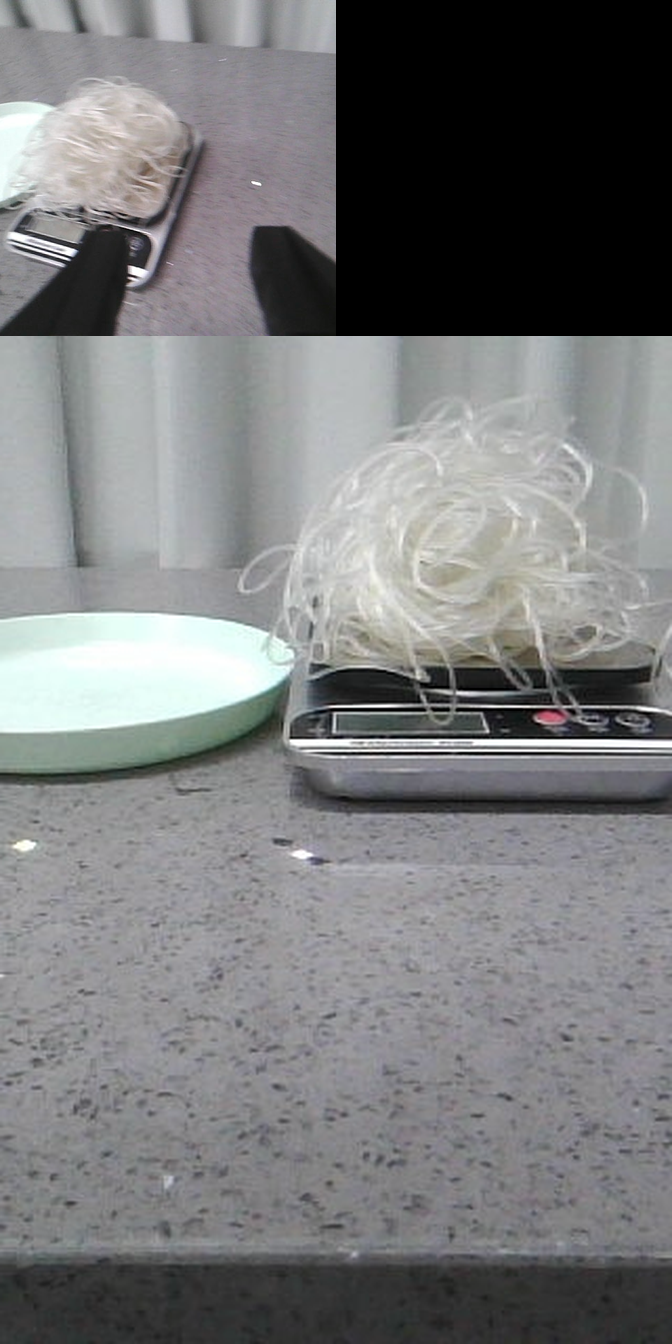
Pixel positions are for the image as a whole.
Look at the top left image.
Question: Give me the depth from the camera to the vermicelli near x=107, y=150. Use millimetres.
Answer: 321 millimetres.

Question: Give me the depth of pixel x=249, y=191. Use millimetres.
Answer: 381 millimetres.

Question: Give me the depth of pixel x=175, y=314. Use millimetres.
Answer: 301 millimetres.

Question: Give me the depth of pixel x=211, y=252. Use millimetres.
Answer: 336 millimetres.

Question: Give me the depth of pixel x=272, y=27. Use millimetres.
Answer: 605 millimetres.

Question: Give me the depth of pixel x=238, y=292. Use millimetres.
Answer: 308 millimetres.

